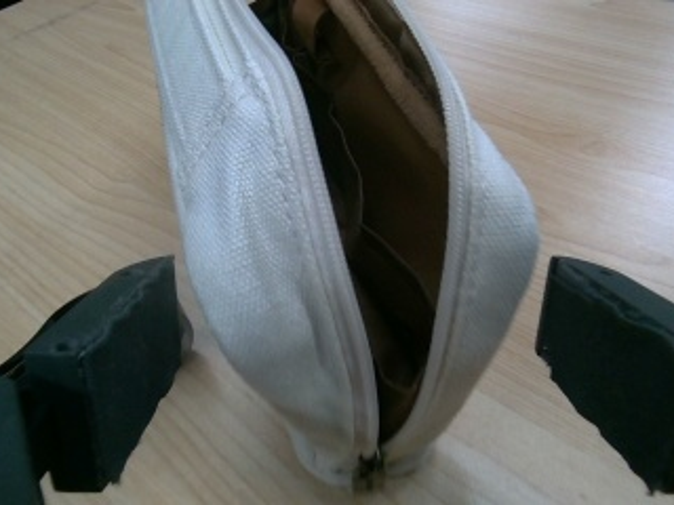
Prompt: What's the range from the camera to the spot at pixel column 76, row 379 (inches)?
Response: Approximately 2.5 in.

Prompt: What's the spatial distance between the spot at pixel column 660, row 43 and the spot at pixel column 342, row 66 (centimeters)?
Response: approx 27.0 cm

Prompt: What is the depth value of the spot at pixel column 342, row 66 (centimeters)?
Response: That's 14.0 cm.

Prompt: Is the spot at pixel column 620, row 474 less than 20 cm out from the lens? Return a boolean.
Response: true

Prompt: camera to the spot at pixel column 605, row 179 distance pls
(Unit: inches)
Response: 8.8 in, roughly.

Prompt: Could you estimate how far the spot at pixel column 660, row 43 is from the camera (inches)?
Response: Maybe 11.8 in.

